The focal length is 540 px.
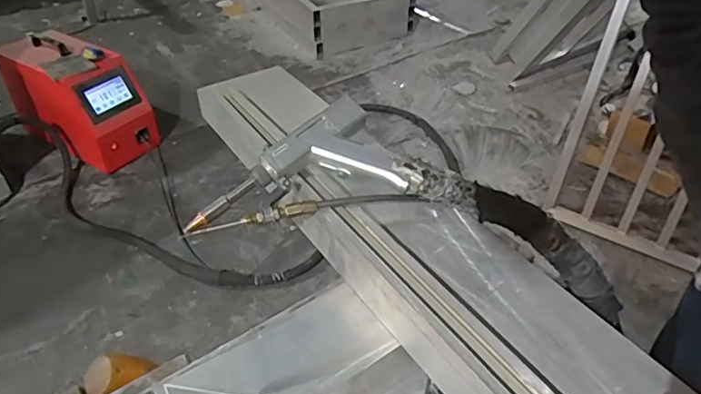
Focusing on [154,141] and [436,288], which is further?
[154,141]

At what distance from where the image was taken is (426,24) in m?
2.673

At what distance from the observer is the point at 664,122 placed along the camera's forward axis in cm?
42.1

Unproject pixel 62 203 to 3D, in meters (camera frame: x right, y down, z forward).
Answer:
(-0.943, 0.022, 1.735)

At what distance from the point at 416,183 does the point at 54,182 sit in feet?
5.452

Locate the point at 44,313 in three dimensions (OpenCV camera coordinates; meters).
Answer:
(-0.807, 0.308, 1.410)

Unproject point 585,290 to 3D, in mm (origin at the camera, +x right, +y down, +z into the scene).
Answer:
(250, 100, 589)

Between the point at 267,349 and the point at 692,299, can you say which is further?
the point at 692,299

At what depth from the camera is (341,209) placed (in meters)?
0.589

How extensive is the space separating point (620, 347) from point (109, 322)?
1269 mm

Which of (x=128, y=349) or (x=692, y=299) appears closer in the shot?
(x=692, y=299)

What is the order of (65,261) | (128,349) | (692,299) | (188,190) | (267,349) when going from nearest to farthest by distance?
(267,349)
(692,299)
(128,349)
(65,261)
(188,190)

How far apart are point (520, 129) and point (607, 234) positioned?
22.39 inches

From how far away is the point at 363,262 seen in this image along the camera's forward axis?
0.540m

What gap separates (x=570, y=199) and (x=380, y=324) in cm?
137.1

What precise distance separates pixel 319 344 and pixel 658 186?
62.91 inches

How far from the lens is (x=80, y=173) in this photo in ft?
6.149

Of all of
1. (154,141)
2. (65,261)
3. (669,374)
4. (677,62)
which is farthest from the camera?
(154,141)

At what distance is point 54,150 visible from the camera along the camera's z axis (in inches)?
75.95

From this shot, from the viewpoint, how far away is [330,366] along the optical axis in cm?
51.9

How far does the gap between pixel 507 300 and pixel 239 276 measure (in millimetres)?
1048

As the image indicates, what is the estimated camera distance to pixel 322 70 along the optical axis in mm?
2378

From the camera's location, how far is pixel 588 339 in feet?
1.603
